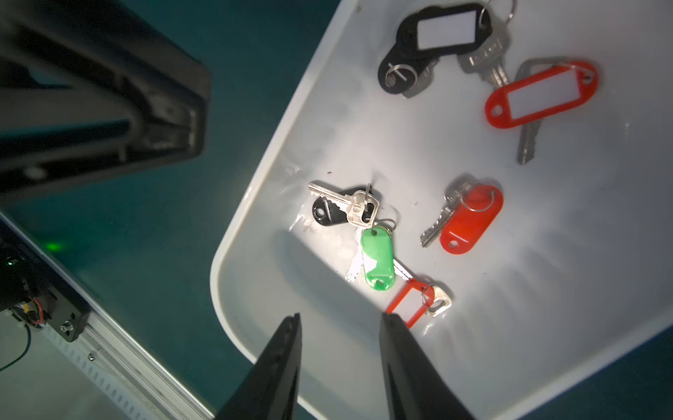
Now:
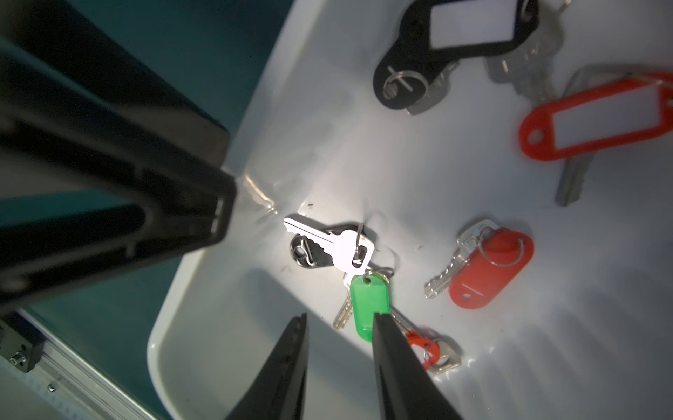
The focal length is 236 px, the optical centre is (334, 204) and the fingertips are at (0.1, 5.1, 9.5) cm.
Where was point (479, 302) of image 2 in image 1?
[464, 248]
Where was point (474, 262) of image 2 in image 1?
[458, 213]
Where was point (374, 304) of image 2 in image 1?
[380, 253]
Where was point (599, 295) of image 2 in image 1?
[557, 236]
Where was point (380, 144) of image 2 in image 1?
[383, 121]
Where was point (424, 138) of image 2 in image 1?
[416, 115]
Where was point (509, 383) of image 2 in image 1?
[491, 316]
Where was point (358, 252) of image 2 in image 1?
[367, 209]
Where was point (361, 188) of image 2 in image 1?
[369, 157]
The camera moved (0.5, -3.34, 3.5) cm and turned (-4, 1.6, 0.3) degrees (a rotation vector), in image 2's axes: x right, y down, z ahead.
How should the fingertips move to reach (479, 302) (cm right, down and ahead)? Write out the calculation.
Same point in image 1: (464, 248)
Lens distortion: small
Without the rotation = (464, 248) rotated by (4, -1.6, -0.3) degrees = (454, 230)
Shift in y = 230 - 302 = -72 px
Pixels from centre = 230 - 204 = 26 px
Depth = (focal length * move down - pixels from centre * move ahead) / shift = (236 * (-3.34) - 26 * 3.5) / (-72) = (-788.24 - 91) / (-72) = -879.24 / (-72) = 12.2 cm
Right of the camera: about 7.5 cm
Down from the camera: about 4.7 cm
From the fingertips = (right, down, depth) - fingertips = (7.5, 4.7, 12.2) - (0.1, 5.1, 9.5) = (7.4, -0.4, 2.7) cm
Between the fingers? no
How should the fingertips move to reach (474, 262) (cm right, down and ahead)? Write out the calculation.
Same point in image 1: (458, 213)
Lens distortion: small
Without the rotation = (458, 213) rotated by (4, -1.6, -0.3) degrees = (450, 196)
Shift in y = 196 - 262 = -66 px
Pixels from centre = 196 - 204 = -8 px
Depth = (focal length * move down - pixels from centre * move ahead) / shift = (236 * (-3.34) - (-8) * 3.5) / (-66) = (-788.24 - (-28)) / (-66) = -760.24 / (-66) = 11.5 cm
Right of the camera: about 6.8 cm
Down from the camera: about 2.6 cm
From the fingertips = (right, down, depth) - fingertips = (6.8, 2.6, 11.5) - (0.1, 5.1, 9.5) = (6.7, -2.5, 2.0) cm
Between the fingers? no
